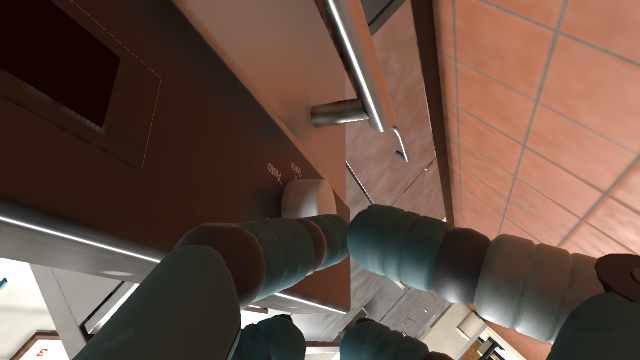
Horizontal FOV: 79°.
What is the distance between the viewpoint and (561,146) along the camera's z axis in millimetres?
844

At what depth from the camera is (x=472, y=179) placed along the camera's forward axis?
4.647 ft

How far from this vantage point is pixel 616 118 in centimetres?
66.1

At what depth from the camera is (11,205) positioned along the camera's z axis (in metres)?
0.085

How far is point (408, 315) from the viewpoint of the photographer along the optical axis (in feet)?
8.587

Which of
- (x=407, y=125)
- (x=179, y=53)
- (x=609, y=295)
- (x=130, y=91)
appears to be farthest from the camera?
(x=407, y=125)

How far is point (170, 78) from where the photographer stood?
140 millimetres

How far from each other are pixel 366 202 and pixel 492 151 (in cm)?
42.0

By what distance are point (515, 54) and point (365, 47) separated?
622mm

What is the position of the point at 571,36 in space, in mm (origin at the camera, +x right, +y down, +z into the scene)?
(384, -219, 597)

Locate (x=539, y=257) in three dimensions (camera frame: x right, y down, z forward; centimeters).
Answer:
(4.0, 1.4, 7.2)

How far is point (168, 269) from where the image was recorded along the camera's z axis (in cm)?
6.5

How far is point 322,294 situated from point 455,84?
33.02 inches

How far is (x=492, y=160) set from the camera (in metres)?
1.161

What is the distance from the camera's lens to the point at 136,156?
0.120 m

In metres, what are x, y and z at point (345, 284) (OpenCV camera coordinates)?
(0.021, 0.087, 0.326)

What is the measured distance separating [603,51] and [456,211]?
1441mm

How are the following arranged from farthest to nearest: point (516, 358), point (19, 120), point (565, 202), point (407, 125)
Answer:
point (516, 358) → point (565, 202) → point (407, 125) → point (19, 120)

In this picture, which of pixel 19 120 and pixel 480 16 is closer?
pixel 19 120

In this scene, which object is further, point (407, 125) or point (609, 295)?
point (407, 125)

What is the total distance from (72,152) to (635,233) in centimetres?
112.9

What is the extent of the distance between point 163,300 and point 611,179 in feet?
3.193

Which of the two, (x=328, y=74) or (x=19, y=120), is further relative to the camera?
(x=328, y=74)
